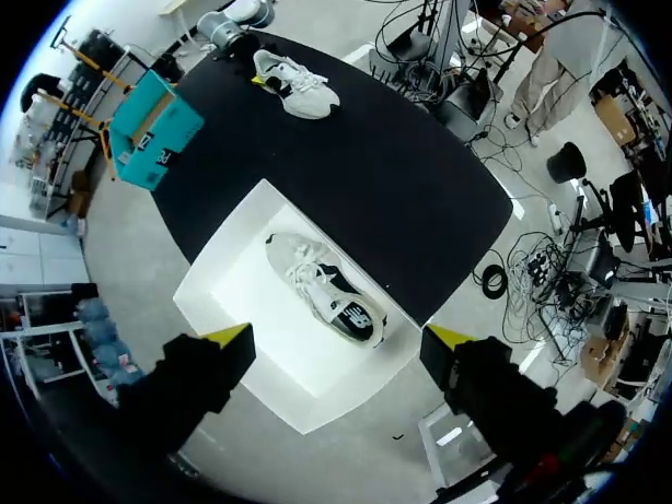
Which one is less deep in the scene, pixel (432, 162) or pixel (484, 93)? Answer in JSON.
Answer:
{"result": "pixel (432, 162)"}
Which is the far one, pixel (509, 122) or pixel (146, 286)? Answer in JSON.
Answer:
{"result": "pixel (146, 286)"}
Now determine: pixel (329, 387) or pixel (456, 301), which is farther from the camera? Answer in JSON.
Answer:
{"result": "pixel (456, 301)"}
